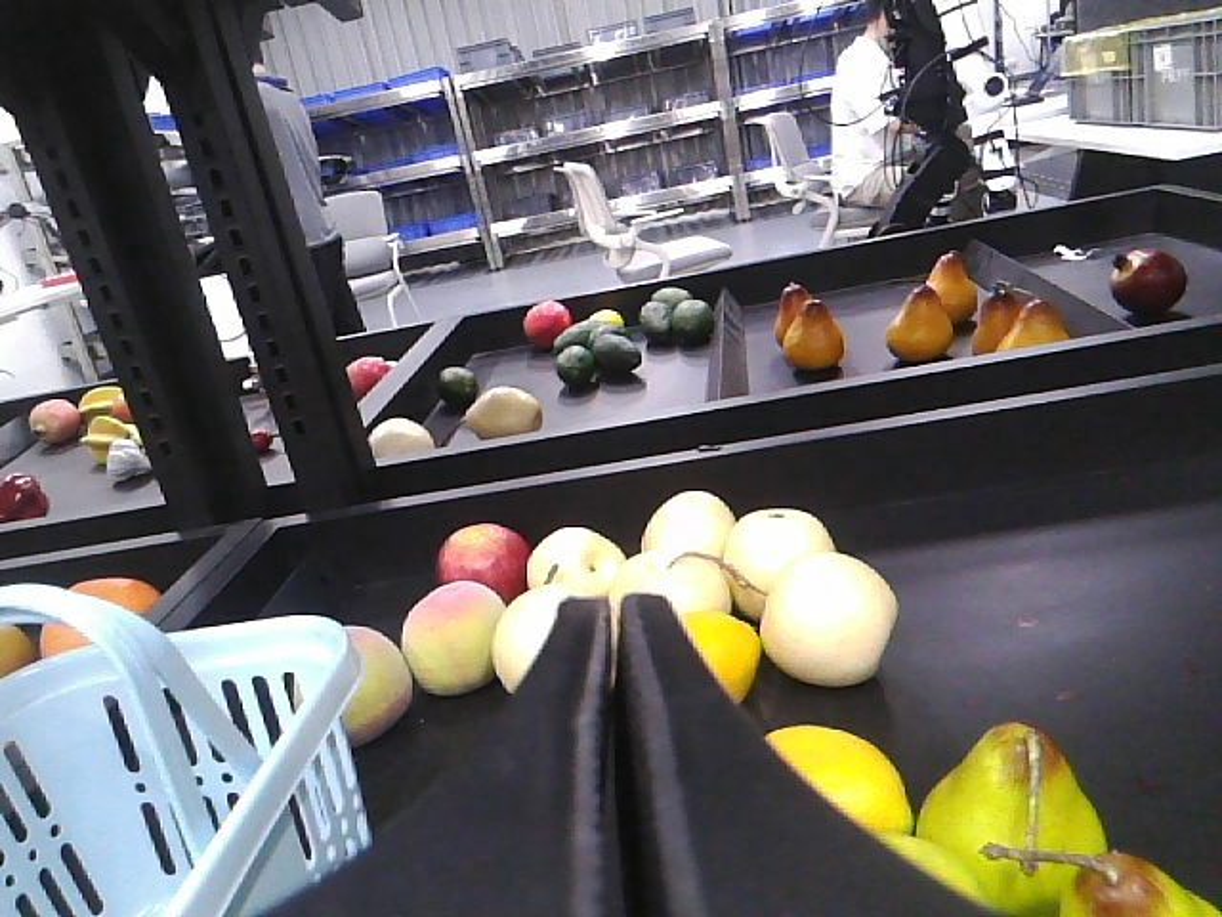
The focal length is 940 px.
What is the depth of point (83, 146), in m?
0.806
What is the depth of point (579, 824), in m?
0.070
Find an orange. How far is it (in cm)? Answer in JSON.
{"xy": [134, 591], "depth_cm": 76.9}
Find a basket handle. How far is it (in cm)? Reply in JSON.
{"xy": [138, 648], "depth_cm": 31.2}
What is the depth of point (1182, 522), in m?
0.687
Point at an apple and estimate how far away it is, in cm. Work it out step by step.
Position in the image: (1148, 281)
Opposite edges: (1148, 249), (1148, 314)
Size in pixels = 314 - 249 = 65 px
Actual size ≈ 7.4 cm
Distance = focal length * actual size / size in pixels = 940 * 7.4 / 65 = 107.0 cm
